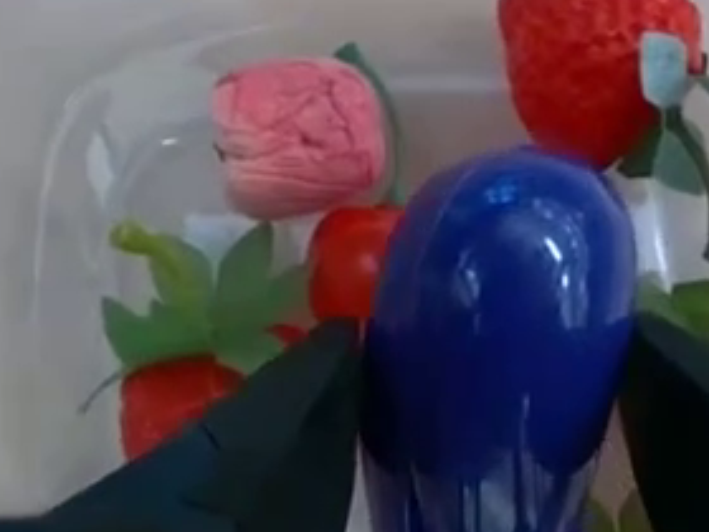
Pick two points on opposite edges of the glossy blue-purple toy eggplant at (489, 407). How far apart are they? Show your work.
True size ≈ 2.7 cm
Endpoints: (366, 388), (603, 425)
Size in pixels = sqrt((603 - 366)^2 + (425 - 388)^2) = 240 px
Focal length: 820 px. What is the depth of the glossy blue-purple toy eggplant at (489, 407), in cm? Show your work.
Depth = focal length * true size / size in pixels = 820 * 2.7 / 240 = 9.2 cm
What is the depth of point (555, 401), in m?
0.087
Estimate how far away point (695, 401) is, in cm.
8.1
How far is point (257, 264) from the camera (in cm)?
13.8
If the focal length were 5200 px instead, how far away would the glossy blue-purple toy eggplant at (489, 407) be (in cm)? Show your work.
Depth = focal length * true size / size in pixels = 5200 * 2.7 / 240 = 58.5 cm
